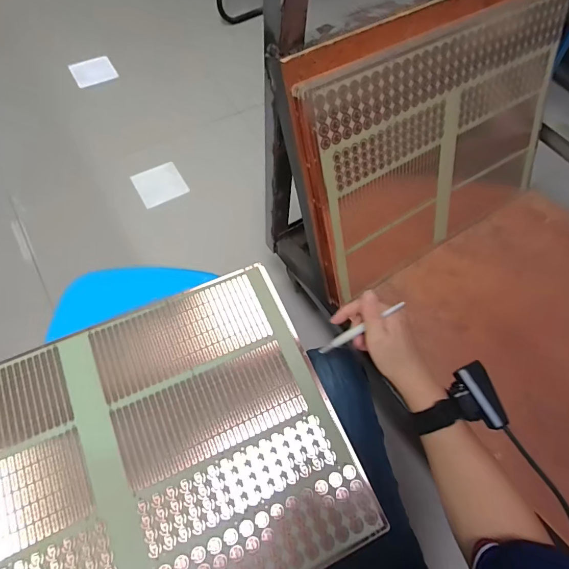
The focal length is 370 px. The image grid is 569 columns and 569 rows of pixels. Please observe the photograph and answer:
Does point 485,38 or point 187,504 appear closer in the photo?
point 187,504

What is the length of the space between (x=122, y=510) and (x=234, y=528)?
0.449ft

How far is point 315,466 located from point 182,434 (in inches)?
6.98

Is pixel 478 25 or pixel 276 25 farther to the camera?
pixel 478 25

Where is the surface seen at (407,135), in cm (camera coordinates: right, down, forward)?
(20.9, -25.0, 62.6)

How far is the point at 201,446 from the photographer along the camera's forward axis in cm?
47.7

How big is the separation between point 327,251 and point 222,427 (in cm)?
34.3

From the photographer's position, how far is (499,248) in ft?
2.862

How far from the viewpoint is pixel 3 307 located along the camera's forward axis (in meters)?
1.104

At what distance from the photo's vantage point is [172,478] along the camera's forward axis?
1.504 feet

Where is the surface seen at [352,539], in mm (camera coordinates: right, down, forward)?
(82, 306, 427)

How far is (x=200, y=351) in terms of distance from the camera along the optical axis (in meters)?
0.530

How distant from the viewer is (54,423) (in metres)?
0.493

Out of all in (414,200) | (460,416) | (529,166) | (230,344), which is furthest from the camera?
(529,166)

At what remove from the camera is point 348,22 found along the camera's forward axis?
0.547 metres

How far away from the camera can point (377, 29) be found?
1.727ft

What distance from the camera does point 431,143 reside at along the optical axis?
2.151 feet

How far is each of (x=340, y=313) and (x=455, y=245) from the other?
53.9cm

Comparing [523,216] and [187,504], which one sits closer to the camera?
[187,504]

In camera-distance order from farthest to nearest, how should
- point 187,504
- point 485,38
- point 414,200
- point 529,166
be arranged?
point 529,166
point 414,200
point 485,38
point 187,504

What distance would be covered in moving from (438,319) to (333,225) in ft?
0.918

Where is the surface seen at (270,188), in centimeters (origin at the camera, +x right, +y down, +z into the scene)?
(-2.6, -18.7, 73.5)

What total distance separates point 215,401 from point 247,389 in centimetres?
4.5
